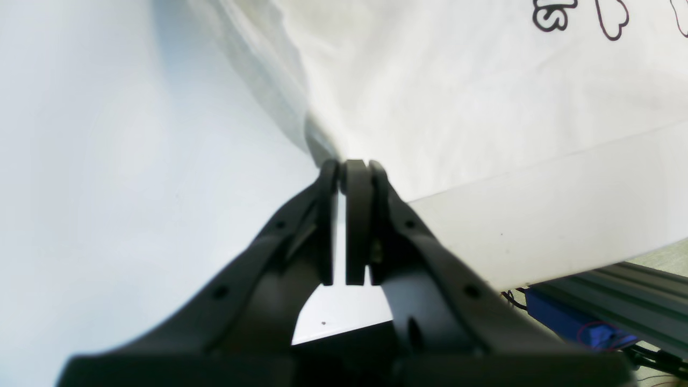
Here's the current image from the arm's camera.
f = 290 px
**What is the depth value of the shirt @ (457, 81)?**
Approximately 19.8 cm.

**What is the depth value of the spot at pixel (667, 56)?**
Approximately 21.3 cm.

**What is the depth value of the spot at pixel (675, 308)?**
Approximately 26.9 cm.

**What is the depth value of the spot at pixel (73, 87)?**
Approximately 17.5 cm.

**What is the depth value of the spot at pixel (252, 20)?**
Approximately 17.1 cm.

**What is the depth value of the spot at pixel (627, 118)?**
Approximately 21.1 cm.

